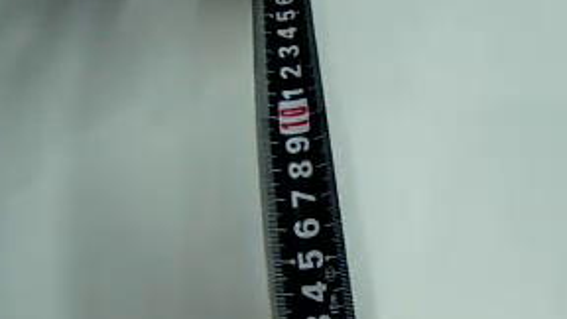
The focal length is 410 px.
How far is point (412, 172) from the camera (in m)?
0.147
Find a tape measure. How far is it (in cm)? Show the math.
Position in the image: (312, 292)
Edge pixels: (263, 202), (336, 192)
Span in the image = √((336 − 263)² + (202 − 192)²) = 74 px
Actual span ≈ 2.3 cm
Depth = focal length × actual span / span in the image = 410 × 2.3 / 74 = 12.7 cm
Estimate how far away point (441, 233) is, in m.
0.140
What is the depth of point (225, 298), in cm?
13.5
